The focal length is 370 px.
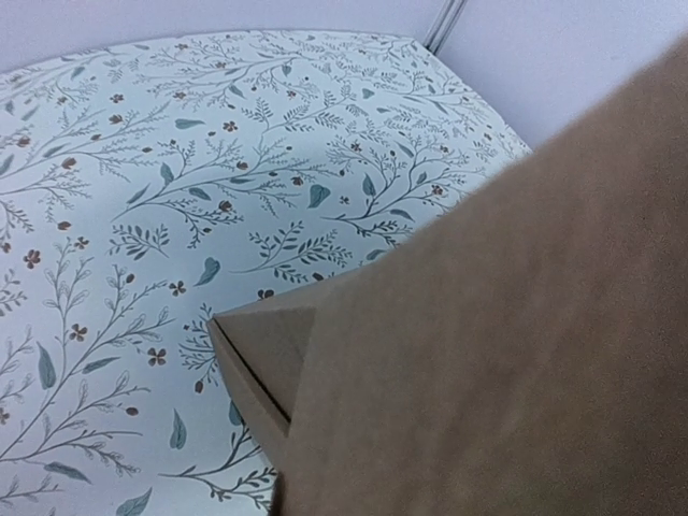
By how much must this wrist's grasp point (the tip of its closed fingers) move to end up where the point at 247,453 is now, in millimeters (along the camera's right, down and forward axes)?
(-61, 78, 116)

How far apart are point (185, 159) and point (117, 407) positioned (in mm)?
228

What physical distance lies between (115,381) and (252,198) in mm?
192

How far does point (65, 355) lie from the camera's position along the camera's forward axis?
0.198 m

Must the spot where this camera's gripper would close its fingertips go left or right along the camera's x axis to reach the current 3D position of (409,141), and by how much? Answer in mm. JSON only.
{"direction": "right", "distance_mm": 87}

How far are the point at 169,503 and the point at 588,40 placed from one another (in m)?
0.801

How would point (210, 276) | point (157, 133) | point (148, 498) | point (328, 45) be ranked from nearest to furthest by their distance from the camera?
1. point (148, 498)
2. point (210, 276)
3. point (157, 133)
4. point (328, 45)

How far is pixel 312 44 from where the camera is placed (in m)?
0.525

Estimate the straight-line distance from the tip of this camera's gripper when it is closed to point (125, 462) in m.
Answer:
0.179

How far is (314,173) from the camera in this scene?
363mm

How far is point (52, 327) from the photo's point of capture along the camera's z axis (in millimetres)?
203

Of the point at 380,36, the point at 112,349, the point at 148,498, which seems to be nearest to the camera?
the point at 148,498

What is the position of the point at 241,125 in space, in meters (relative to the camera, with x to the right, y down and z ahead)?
(-0.107, -0.137, 0.370)

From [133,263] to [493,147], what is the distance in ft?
1.685

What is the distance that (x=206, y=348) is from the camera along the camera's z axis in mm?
238

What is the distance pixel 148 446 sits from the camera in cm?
18.9

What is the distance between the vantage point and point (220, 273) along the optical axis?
10.73 inches

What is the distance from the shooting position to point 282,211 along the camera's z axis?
0.324 m

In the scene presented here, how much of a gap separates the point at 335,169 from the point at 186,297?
0.667 ft

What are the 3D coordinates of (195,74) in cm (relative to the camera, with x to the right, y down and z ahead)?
(-18.1, -22.1, 39.6)

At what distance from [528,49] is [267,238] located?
61.7cm

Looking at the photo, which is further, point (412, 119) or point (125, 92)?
point (412, 119)

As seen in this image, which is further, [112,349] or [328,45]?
[328,45]

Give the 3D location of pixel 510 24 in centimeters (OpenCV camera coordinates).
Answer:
(33.2, -44.7, 57.1)

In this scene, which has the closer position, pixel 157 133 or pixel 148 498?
pixel 148 498

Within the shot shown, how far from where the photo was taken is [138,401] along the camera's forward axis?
20.2 cm

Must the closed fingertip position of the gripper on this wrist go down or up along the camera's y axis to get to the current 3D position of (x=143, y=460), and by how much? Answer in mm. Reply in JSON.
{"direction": "down", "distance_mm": 79}
